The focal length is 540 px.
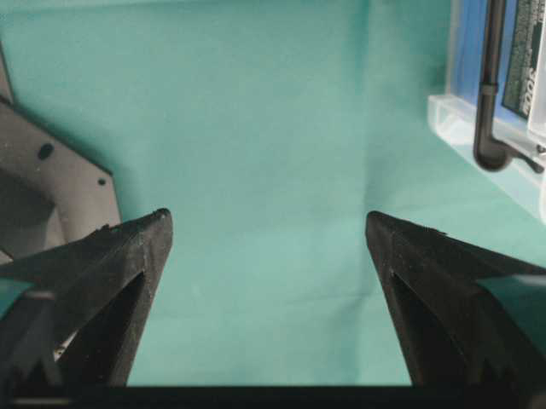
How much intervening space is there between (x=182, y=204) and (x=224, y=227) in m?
0.038

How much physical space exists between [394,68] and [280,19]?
9.0 centimetres

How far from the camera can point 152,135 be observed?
384 mm

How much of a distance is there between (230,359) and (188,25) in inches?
11.17

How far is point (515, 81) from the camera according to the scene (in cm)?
30.6

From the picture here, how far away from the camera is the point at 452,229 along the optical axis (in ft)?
1.485

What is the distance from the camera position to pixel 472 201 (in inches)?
17.47

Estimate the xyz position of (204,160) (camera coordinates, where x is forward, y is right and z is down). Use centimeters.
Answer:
(39.7, -4.3, -2.9)

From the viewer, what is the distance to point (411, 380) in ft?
0.429

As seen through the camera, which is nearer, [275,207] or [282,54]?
[282,54]

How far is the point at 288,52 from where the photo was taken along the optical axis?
37.2cm

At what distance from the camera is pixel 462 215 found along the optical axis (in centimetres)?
44.8

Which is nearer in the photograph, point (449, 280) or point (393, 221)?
point (449, 280)

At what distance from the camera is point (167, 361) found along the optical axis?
0.471 m

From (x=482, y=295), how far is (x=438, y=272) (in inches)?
0.58

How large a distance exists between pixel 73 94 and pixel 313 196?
0.189 meters

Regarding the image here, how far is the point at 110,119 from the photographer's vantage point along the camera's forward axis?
37.5 centimetres

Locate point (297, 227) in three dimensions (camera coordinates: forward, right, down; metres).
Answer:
(0.431, 0.027, 0.022)

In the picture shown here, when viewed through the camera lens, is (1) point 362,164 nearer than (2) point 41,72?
No

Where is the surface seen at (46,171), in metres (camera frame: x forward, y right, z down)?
(0.367, -0.147, -0.020)

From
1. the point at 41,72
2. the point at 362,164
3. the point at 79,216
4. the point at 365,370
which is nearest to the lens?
the point at 41,72

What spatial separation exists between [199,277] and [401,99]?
0.686ft

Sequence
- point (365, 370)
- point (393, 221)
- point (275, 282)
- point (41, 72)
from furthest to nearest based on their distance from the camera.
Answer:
point (365, 370), point (275, 282), point (41, 72), point (393, 221)
